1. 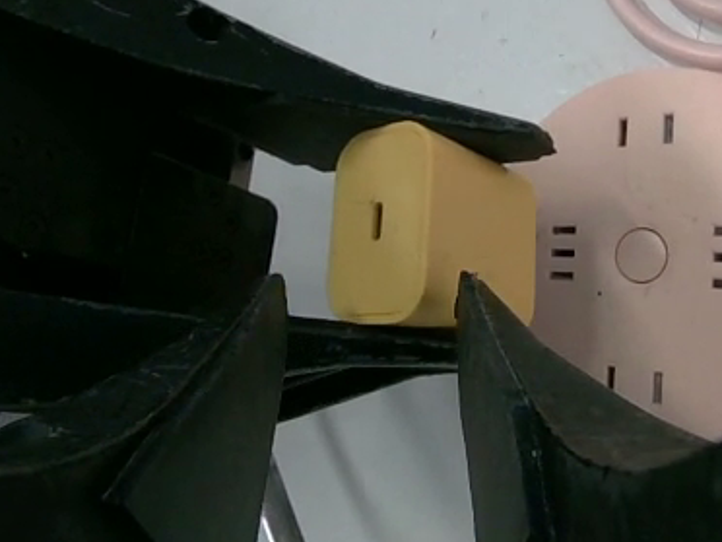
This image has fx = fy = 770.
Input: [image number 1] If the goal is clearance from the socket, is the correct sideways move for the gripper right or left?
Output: left
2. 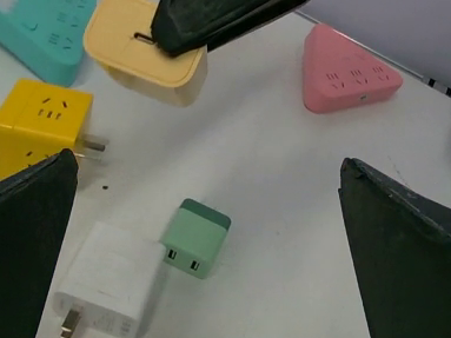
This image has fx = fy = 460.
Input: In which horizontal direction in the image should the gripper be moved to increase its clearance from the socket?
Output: left
